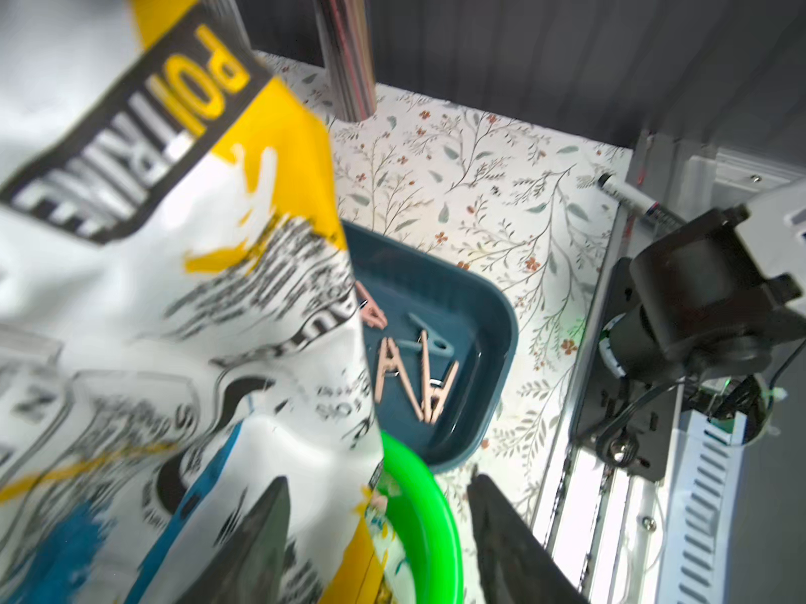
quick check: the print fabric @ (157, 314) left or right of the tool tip left
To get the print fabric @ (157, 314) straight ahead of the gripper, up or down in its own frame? up
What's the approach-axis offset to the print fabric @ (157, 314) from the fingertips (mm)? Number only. 16
